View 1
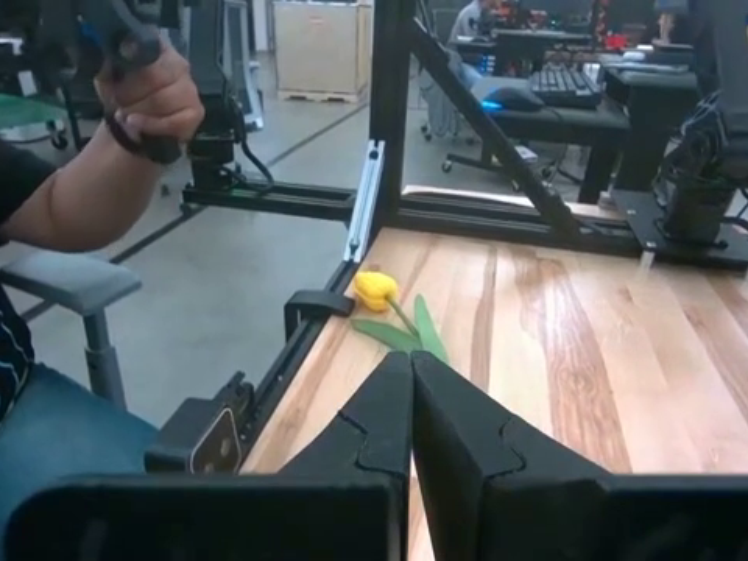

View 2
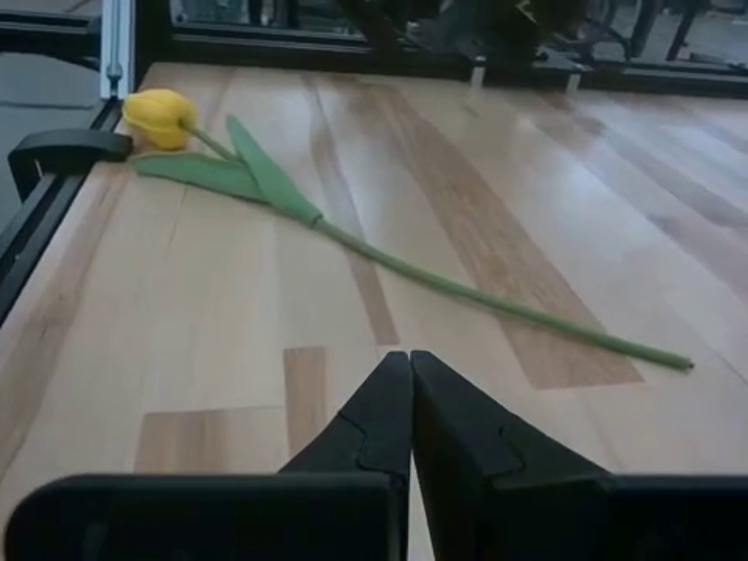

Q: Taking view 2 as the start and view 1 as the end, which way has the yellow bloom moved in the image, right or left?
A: right
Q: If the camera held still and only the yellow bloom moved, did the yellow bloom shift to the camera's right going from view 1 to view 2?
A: no
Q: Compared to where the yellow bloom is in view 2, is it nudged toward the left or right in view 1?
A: right
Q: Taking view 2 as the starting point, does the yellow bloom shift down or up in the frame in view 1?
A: down
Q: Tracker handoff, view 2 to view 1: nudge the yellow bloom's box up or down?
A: down
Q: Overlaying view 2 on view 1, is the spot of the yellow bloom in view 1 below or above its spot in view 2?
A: below
